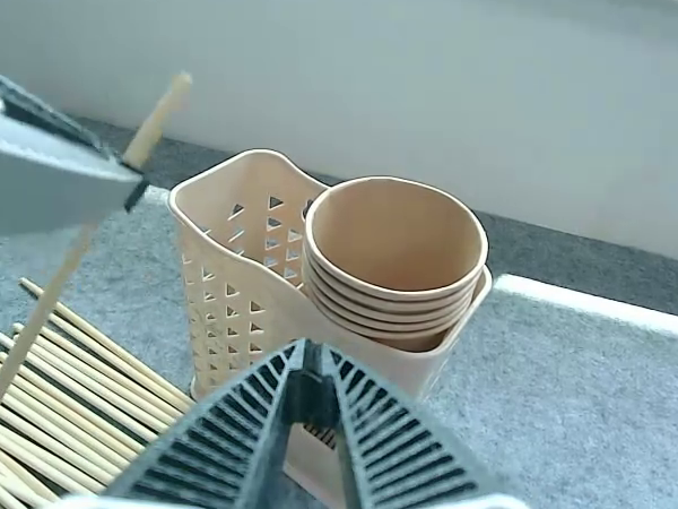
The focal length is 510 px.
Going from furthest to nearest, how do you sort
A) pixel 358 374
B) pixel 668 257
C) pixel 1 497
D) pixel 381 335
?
pixel 668 257, pixel 1 497, pixel 381 335, pixel 358 374

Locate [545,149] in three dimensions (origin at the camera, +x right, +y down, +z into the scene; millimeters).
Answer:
(202, -103, 498)

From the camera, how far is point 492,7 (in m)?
0.428

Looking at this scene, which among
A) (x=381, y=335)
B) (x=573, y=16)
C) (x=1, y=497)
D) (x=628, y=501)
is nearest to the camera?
(x=381, y=335)

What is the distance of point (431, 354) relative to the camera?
191 mm

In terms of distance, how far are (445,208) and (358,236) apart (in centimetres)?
4.4

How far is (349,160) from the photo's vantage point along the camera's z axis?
21.69 inches

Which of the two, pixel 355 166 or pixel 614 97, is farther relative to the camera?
pixel 355 166

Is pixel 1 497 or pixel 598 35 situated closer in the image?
pixel 1 497

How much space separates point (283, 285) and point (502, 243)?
360 millimetres

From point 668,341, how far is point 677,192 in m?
0.152

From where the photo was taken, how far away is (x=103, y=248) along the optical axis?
427mm

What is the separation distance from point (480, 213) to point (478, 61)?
6.36 inches

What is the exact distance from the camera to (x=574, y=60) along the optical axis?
44.2 centimetres

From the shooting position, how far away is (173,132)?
0.575 meters

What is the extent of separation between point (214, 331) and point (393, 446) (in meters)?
0.196

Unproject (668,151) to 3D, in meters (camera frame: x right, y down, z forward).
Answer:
(0.308, -0.097, 0.474)

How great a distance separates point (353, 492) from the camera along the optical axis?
8.7cm

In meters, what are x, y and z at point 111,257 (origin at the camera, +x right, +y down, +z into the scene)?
(-0.186, 0.002, 0.421)

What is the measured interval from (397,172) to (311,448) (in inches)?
13.44

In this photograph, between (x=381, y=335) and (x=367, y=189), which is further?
(x=367, y=189)

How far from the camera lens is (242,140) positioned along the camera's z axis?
1.850ft

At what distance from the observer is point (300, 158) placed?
1.846 feet
